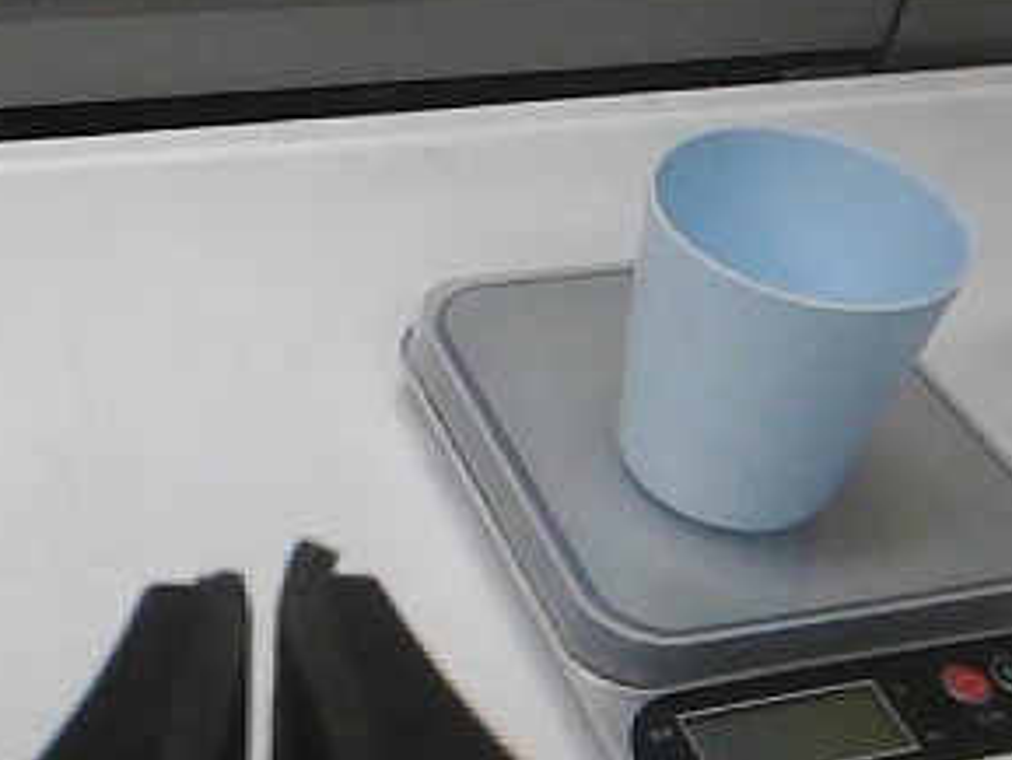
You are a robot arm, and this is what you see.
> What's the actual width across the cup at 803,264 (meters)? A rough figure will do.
About 0.06 m, judging by the image.
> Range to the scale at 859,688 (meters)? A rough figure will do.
About 0.42 m from the camera.
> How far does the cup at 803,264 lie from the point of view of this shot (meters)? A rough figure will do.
Estimated at 0.45 m.
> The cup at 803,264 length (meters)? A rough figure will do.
Roughly 0.10 m at its longest.
